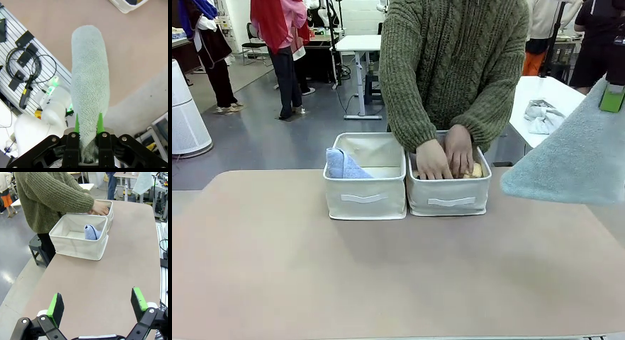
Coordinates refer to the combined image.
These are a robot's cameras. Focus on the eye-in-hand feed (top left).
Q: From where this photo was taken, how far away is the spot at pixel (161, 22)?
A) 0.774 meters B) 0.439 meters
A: B
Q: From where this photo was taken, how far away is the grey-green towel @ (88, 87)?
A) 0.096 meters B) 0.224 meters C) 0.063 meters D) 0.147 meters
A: D
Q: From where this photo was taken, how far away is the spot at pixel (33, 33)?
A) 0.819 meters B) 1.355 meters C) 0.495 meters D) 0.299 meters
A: C
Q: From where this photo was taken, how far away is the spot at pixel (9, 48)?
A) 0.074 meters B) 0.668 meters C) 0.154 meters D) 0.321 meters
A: B
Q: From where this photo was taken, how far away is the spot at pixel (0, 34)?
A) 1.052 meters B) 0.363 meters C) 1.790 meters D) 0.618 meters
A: D
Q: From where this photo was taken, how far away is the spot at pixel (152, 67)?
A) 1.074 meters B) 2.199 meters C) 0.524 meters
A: C
